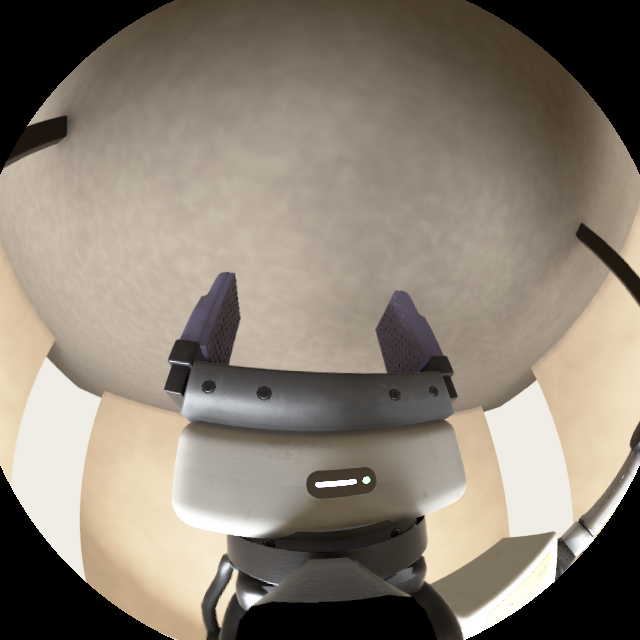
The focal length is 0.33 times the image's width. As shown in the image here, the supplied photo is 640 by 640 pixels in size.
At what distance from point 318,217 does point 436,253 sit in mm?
310

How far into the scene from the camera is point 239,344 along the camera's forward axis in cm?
69.4

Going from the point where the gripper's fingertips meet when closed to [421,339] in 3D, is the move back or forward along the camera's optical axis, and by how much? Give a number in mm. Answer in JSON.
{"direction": "back", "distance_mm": 33}

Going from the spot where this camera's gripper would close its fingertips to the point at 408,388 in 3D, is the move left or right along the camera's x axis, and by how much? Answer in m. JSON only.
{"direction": "right", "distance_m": 0.035}

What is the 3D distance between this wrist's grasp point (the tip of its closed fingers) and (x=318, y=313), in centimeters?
47.3

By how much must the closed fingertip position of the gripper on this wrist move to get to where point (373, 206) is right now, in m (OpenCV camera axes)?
(0.114, -0.224, 0.254)

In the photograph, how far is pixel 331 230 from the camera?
424 mm

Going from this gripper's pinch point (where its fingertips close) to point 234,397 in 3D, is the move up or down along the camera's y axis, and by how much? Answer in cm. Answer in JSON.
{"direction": "down", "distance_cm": 3.3}

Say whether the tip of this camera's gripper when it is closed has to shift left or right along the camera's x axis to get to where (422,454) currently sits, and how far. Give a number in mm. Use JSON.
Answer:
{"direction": "right", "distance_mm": 35}

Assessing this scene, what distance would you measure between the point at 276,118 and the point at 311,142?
8.1cm

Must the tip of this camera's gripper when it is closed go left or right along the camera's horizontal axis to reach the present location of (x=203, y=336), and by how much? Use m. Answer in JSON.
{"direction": "left", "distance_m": 0.044}

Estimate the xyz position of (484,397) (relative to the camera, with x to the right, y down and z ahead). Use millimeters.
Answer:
(1614, 760, 1541)

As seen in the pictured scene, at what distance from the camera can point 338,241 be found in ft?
1.458

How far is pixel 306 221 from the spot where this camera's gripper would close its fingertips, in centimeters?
33.8

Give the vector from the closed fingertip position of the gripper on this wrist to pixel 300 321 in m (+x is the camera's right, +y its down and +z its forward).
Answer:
(-0.054, 0.014, 0.494)

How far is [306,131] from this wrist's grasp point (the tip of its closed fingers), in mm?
353

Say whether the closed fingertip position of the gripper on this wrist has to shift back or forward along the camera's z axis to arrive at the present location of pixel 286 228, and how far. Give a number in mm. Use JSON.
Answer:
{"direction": "forward", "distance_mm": 284}

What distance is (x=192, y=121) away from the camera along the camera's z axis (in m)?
0.217

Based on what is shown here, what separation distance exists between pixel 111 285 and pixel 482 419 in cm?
303.3

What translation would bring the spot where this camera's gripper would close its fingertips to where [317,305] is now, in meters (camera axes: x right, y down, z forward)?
(-0.003, -0.030, 0.451)
